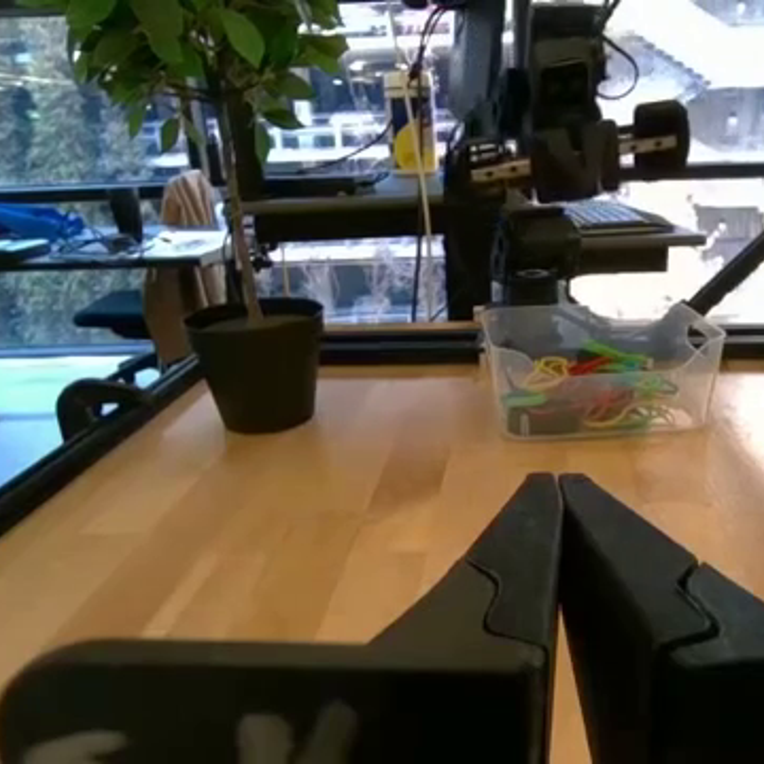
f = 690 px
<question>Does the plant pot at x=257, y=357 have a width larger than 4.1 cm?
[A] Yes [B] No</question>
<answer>[A] Yes</answer>
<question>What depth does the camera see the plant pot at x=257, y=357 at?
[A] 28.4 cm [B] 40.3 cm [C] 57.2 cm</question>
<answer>[C] 57.2 cm</answer>
